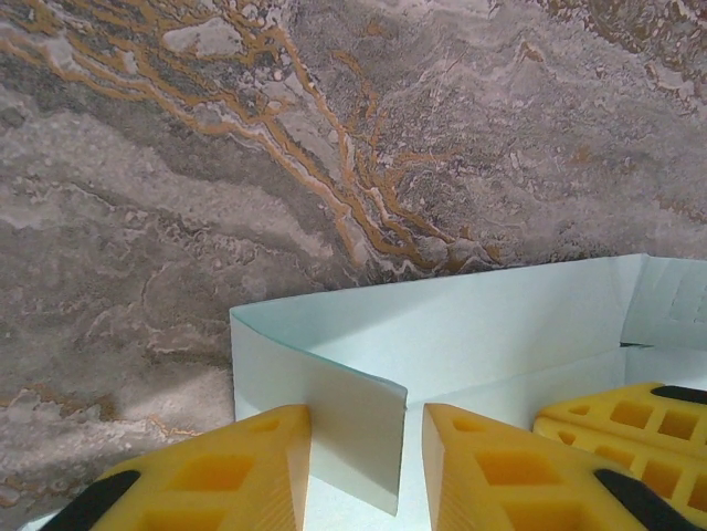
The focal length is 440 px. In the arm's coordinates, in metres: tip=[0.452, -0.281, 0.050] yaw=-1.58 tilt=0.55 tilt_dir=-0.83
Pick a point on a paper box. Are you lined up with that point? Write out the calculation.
Paper box: at (499, 345)
Spot straight below the gripper: (365, 429)
Offset right in the image: about 0.061 m
Offset up in the image: about 0.005 m
Image right, in the arm's axes = (cos(yaw), sin(yaw)) = (cos(-1.58), sin(-1.58)) = (-0.009, -1.000)
Image up, in the arm's axes = (-sin(yaw), cos(yaw)) = (1.000, -0.009)
Move = offset right * image right + offset up * image up = 0.061 * (-0.009, -1.000) + 0.005 * (1.000, -0.009) = (0.004, -0.061) m
New position = tip + move = (0.452, -0.281) + (0.004, -0.061) = (0.456, -0.342) m
Length of the move = sqrt(0.004^2 + (-0.061)^2) = 0.061 m
Lined up (within 0.02 m)? 0.061 >= 0.02, so no
